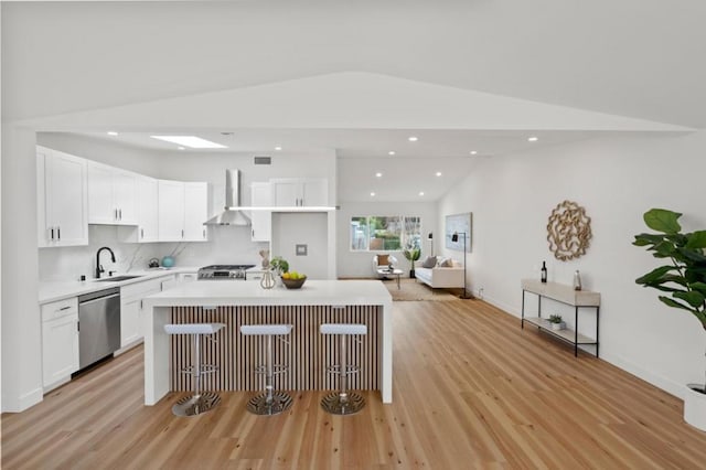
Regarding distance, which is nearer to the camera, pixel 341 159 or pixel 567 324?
pixel 567 324

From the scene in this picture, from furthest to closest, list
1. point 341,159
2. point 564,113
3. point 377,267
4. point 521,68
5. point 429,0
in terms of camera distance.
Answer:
point 377,267 > point 341,159 > point 564,113 > point 521,68 > point 429,0

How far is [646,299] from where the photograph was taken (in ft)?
12.5

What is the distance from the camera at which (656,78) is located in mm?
2607

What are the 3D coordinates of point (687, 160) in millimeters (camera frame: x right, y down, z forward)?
(3104, -690, 3363)

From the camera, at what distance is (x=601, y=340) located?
14.5 ft

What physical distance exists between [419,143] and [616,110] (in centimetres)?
295

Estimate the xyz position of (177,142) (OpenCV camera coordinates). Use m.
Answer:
(-2.55, -1.34, 5.27)

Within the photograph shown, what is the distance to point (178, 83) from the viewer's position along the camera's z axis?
2.93 m

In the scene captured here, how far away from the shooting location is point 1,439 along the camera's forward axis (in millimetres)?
2760

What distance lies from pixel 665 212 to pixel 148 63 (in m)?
4.21

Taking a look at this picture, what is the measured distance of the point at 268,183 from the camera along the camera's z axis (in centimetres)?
589

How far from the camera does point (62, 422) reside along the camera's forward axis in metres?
2.98

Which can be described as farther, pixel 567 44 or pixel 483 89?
pixel 483 89

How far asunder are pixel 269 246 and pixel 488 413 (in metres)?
4.16

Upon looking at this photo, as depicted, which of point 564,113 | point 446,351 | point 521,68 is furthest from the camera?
point 446,351

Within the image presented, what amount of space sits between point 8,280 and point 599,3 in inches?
186

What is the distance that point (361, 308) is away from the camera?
11.9 ft

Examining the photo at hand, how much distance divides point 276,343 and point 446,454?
1.84 metres

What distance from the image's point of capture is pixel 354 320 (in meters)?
3.62

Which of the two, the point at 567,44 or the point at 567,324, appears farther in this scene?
the point at 567,324

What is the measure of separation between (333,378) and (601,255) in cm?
355

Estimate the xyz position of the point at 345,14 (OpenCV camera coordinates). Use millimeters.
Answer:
(-45, -1388, 2287)
